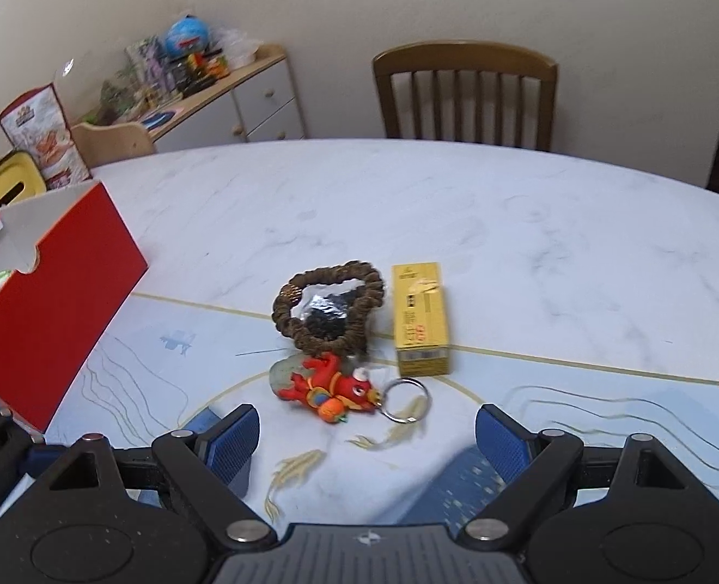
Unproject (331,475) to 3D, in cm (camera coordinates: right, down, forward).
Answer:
(-1.5, 9.9, 20.6)

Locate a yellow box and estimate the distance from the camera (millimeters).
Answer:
[420,326], 232 millimeters

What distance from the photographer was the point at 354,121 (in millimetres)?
1155

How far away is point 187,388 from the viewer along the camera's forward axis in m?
0.264

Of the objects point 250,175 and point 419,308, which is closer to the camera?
point 419,308

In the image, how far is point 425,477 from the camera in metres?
0.197

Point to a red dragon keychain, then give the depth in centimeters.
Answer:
(333, 386), 22.5 centimeters

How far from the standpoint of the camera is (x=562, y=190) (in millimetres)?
362

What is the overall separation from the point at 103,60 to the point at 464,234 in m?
0.986

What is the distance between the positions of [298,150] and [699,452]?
0.528 metres

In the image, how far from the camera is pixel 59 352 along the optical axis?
27.3cm

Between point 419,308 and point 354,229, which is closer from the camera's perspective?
point 419,308

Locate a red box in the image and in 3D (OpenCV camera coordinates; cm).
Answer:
[46, 310], at (-25.6, 1.1, 26.0)

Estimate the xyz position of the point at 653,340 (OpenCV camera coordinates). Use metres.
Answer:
(0.202, 0.031, 0.226)

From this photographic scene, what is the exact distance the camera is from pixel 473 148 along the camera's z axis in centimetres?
44.3

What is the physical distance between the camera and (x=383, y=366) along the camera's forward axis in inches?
9.93

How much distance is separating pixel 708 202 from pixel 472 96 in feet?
2.362

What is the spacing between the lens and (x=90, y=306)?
0.308 metres

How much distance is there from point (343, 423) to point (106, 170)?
725mm

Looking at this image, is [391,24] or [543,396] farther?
[391,24]
